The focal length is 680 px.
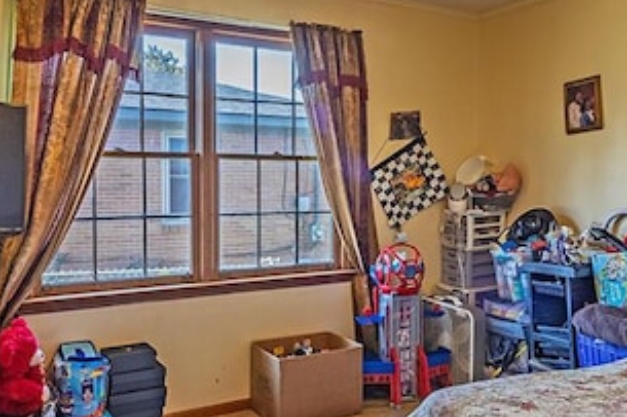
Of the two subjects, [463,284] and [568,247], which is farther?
[463,284]

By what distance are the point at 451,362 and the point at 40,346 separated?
90.1 inches

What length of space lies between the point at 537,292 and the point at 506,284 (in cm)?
39

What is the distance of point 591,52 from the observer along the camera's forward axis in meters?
3.87

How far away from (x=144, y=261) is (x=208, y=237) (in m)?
0.36

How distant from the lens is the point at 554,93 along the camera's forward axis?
413 centimetres

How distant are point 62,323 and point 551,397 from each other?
100 inches

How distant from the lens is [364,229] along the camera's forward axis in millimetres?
4198

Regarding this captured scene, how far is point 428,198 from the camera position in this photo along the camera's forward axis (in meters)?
4.48

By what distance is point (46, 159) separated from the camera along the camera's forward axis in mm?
3352

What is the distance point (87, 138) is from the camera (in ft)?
11.3

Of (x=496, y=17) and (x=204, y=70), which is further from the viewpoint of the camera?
(x=496, y=17)

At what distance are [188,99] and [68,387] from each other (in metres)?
1.60

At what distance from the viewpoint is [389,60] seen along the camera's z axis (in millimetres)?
4374

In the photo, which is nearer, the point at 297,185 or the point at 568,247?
the point at 568,247

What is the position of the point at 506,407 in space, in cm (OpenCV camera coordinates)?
(50, 51, 171)

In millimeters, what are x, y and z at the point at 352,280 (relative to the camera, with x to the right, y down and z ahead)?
(253, 443, 4222)

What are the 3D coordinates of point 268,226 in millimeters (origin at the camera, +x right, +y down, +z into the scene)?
(-253, 108, 4097)

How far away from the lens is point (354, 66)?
13.6 ft

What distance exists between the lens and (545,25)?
4174mm

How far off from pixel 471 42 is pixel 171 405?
3.06 m
